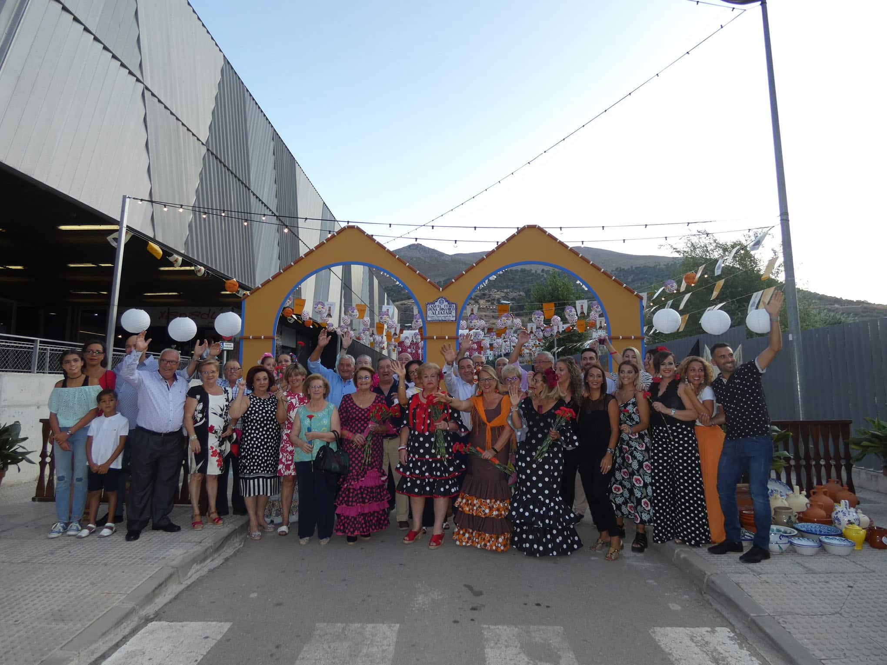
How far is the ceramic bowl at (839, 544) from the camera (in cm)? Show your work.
Endpoints: (821, 543), (854, 546)
Real size ≈ 28.4 cm
Size in pixels = √((854 − 821)² + (546 − 543)²) = 33 px
Focal length ≈ 550 px
Depth = focal length × real size / size in pixels = 550 × 28.4 / 33 = 473.3 cm
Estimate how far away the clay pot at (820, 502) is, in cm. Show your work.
Endpoints: (812, 491), (834, 507)
Real size ≈ 26.3 cm
Size in pixels = √((834 − 812)² + (507 − 491)²) = 27 px
Depth = focal length × real size / size in pixels = 550 × 26.3 / 27 = 535.7 cm
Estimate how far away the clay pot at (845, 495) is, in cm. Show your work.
Endpoints: (828, 492), (858, 499)
Real size ≈ 31.2 cm
Size in pixels = √((858 − 828)² + (499 − 492)²) = 31 px
Depth = focal length × real size / size in pixels = 550 × 31.2 / 31 = 553.5 cm
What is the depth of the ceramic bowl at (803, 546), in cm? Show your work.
Endpoints: (790, 541), (820, 547)
Real size ≈ 26.1 cm
Size in pixels = √((820 − 790)² + (547 − 541)²) = 31 px
Depth = focal length × real size / size in pixels = 550 × 26.1 / 31 = 463.1 cm
